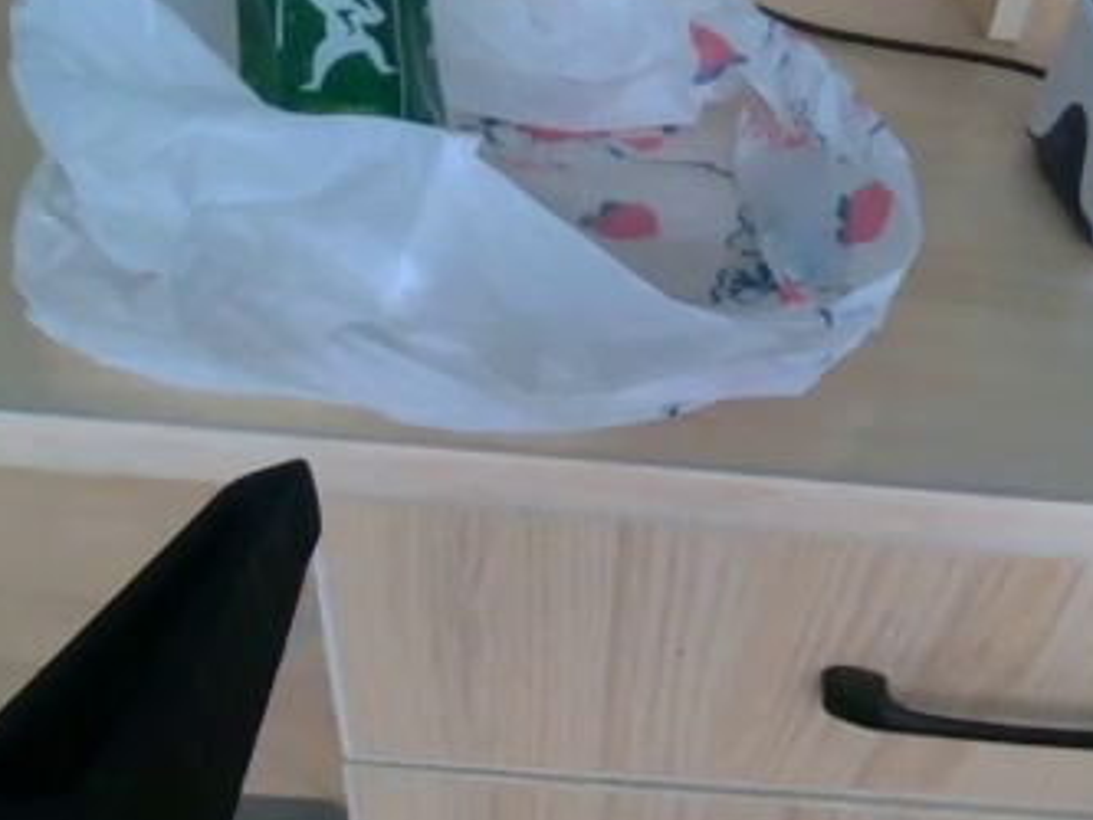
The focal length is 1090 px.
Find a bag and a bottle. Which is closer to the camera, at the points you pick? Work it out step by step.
Bag: at (323, 254), depth ≈ 21.6 cm
Bottle: at (339, 47), depth ≈ 33.3 cm
Compare the depths: 21.6 < 33.3
Closer: bag
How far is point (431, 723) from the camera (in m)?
0.36
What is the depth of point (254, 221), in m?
0.21
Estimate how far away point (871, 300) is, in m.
0.31
